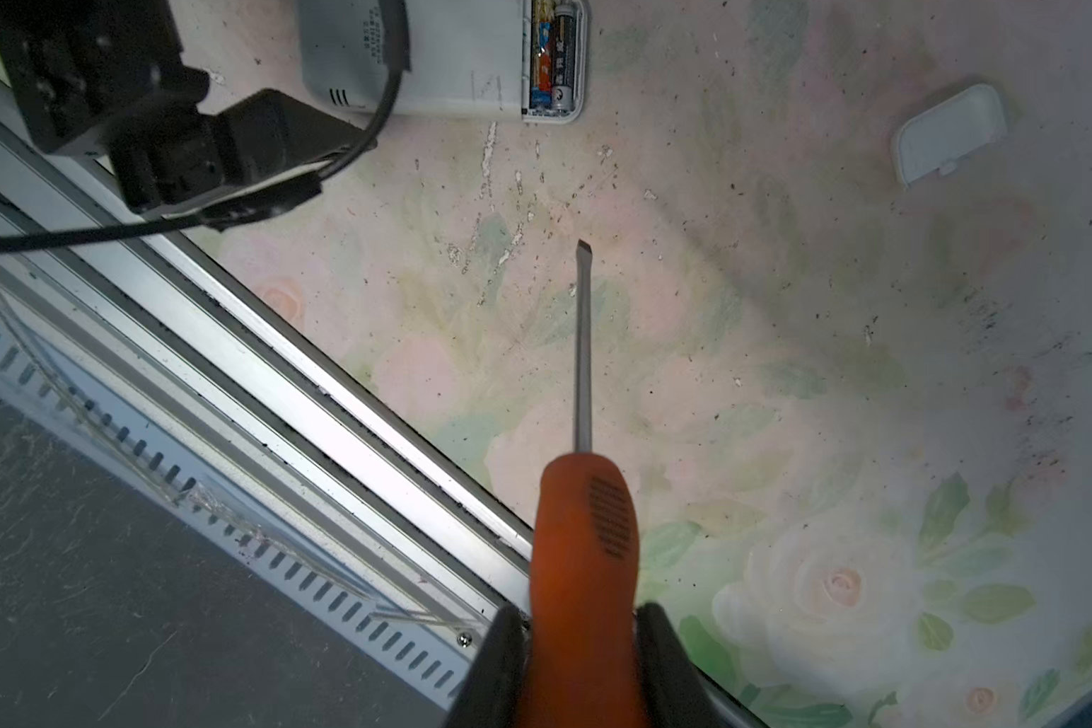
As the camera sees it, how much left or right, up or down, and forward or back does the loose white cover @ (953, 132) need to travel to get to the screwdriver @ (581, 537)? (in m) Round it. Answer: Left by 0.20 m, down by 0.14 m, back by 0.17 m
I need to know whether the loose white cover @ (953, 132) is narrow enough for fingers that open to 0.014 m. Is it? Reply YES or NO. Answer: NO
